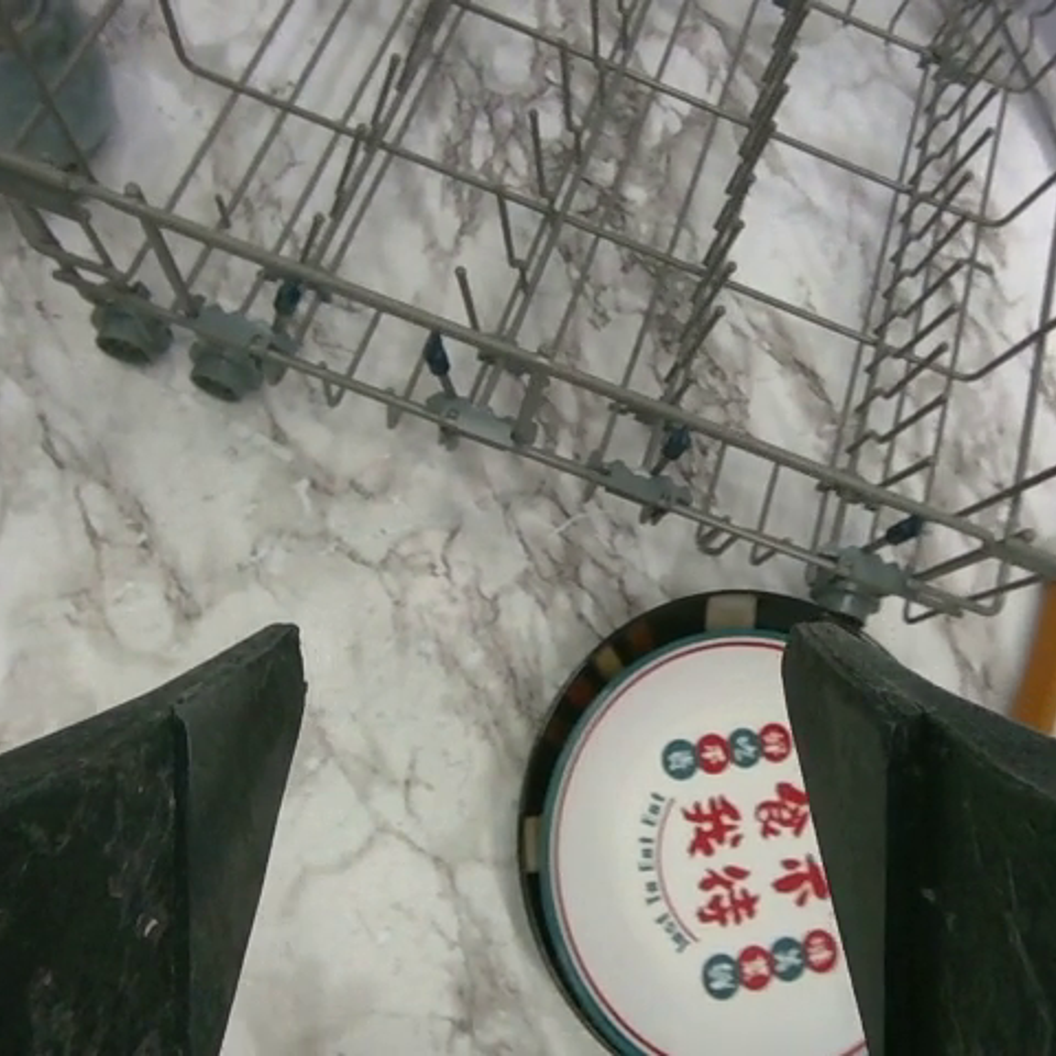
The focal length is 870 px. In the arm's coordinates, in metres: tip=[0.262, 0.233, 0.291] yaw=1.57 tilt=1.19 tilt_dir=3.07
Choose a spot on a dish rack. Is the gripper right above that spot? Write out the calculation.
Dish rack: pixel (401, 346)
Where the gripper would land: (449, 740)
Gap right in the picture ≈ -0.034 m
Gap up in the picture ≈ 0.201 m
Picture right, in the arm's axes = (cos(yaw), sin(yaw)) = (cos(1.57), sin(1.57)) = (0.001, 1.000)
Picture up, in the arm's axes = (-sin(yaw), cos(yaw)) = (-1.000, 0.001)
Move = gap right × picture right + gap up × picture up = -0.034 × (0.001, 1.000) + 0.201 × (-1.000, 0.001) = (-0.201, -0.034) m
Target = tip + move = (0.262, 0.233) + (-0.201, -0.034) = (0.061, 0.199) m
Length of the move = √((-0.201)² + (-0.034)²) = 0.204 m
Lined up (within 0.02 m)? 0.204 ≥ 0.02, so no
